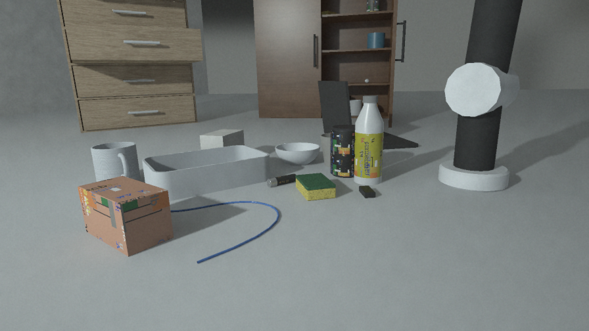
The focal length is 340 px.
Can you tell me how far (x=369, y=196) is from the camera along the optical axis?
62.0cm

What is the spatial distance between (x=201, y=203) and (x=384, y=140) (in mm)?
699

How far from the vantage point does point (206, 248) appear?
17.70 inches

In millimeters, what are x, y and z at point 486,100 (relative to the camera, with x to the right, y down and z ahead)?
(341, -115, 598)

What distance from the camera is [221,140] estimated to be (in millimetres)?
849

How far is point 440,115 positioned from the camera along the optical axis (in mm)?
1835

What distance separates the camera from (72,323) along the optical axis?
0.315 metres

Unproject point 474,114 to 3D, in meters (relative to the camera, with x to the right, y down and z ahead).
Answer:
(0.330, -0.093, 0.617)

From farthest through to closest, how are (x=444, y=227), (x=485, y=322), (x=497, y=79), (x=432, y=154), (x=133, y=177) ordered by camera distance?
(x=432, y=154), (x=133, y=177), (x=497, y=79), (x=444, y=227), (x=485, y=322)

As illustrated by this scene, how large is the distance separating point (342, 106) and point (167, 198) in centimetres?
68.2

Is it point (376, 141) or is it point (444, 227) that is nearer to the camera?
point (444, 227)

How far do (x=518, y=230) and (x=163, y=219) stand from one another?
0.501 meters

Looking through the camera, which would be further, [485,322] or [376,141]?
[376,141]

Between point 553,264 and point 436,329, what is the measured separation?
204mm

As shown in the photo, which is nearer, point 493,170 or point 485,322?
point 485,322

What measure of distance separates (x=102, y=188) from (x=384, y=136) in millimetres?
932

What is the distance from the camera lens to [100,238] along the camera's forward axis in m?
0.477

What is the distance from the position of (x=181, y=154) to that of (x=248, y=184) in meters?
0.189

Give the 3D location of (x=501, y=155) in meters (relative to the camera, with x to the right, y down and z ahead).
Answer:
(0.563, -0.026, 0.914)

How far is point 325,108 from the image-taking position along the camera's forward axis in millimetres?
1230

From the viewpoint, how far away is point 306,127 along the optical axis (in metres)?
1.537

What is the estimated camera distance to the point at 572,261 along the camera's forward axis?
1.306 ft

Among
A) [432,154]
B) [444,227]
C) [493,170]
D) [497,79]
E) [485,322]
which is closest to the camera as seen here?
[485,322]
